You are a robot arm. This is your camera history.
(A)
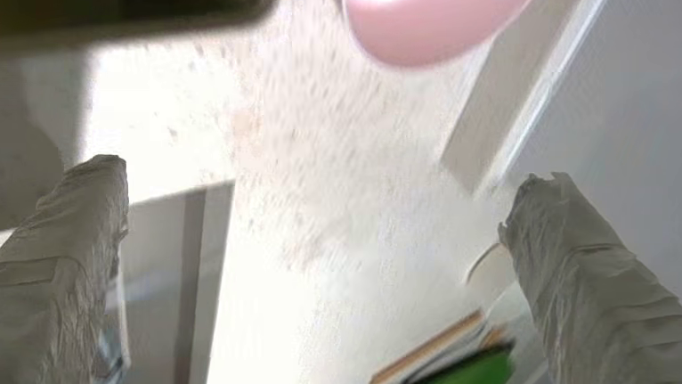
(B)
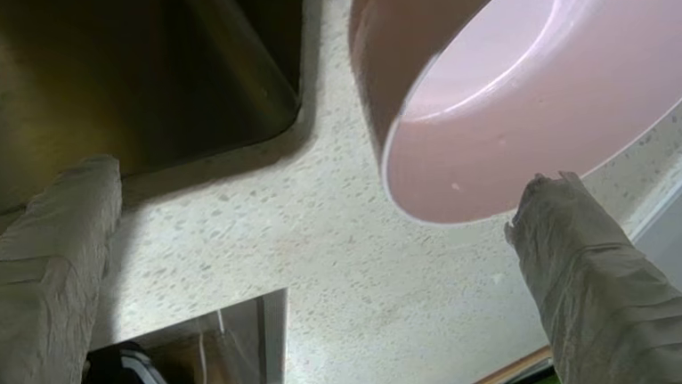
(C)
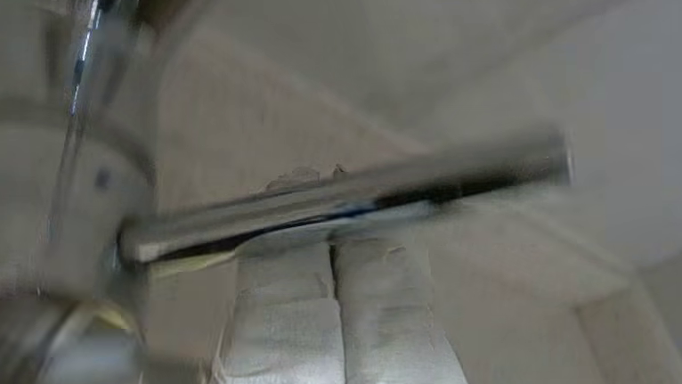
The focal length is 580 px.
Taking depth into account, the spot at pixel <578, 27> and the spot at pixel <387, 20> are 8.8 cm apart.
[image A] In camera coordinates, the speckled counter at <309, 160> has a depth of 36.3 cm.
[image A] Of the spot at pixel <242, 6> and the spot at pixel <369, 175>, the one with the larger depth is the spot at pixel <369, 175>.
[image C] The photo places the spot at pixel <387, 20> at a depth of 23.8 cm.
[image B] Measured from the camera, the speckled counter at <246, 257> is 26.8 cm away.
